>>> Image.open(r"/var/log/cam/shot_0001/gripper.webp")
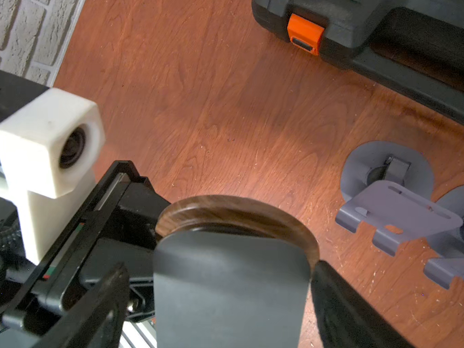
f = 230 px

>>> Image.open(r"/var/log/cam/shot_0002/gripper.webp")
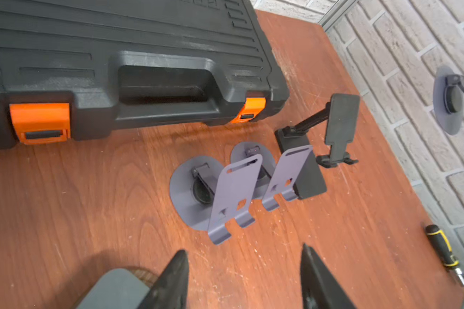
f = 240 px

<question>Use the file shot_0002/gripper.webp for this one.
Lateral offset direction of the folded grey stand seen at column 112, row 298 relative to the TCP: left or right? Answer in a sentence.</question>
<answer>Pretty sure it's left.</answer>
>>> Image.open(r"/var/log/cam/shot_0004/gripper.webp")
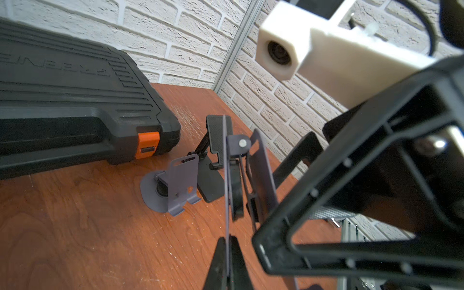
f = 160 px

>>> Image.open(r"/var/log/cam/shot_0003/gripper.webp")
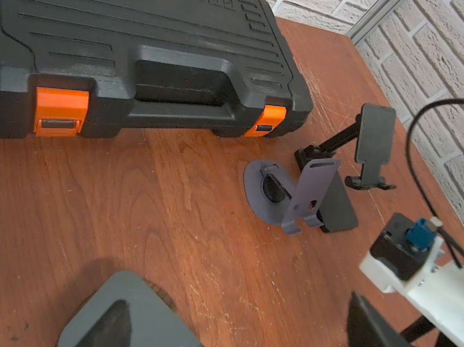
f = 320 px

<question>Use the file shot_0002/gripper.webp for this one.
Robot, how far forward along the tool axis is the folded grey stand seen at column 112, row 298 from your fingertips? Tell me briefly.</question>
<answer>Estimated 4.8 cm.</answer>
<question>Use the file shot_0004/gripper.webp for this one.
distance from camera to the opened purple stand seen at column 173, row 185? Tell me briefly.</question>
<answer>Somewhere near 24.4 cm.</answer>
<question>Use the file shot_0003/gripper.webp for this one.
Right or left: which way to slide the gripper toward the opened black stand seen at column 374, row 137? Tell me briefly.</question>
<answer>Right, I think.</answer>
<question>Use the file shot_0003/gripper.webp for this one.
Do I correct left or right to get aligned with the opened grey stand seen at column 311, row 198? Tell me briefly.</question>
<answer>The opened grey stand seen at column 311, row 198? right.</answer>
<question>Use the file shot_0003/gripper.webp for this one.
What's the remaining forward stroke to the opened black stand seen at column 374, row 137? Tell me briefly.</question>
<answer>About 27.8 cm.</answer>
